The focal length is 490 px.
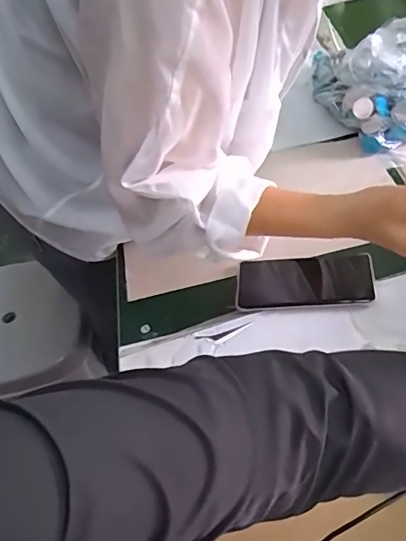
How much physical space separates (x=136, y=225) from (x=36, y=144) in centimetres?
17.5

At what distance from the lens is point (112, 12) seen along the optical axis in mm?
336

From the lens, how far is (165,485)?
208 millimetres

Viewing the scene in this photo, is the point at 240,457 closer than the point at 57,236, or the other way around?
the point at 240,457

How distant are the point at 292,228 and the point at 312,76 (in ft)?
1.734

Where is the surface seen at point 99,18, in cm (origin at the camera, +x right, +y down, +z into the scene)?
(-7.1, -18.1, 36.2)

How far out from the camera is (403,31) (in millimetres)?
673

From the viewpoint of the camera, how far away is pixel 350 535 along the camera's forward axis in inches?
15.44

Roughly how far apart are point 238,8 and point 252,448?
287mm

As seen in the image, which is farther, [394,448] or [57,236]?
[57,236]

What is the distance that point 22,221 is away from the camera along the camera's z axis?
2.061 feet

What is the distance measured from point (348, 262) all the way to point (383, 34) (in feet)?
1.328

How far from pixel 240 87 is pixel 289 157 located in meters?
0.346

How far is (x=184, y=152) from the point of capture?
1.340ft

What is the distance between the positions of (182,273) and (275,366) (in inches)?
14.00

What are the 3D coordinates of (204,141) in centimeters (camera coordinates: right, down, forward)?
(0.4, -10.6, 40.1)

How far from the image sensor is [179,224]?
0.441 metres

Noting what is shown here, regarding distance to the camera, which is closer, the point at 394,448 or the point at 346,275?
the point at 394,448

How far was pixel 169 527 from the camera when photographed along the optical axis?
21.1cm

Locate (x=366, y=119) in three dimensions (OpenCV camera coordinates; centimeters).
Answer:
(23.8, -21.8, 67.4)

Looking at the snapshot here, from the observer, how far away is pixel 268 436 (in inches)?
9.12

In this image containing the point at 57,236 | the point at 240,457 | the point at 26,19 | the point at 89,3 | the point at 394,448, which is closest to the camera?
the point at 240,457

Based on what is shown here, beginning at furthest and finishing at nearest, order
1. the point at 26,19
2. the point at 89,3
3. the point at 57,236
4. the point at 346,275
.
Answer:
the point at 346,275
the point at 57,236
the point at 26,19
the point at 89,3
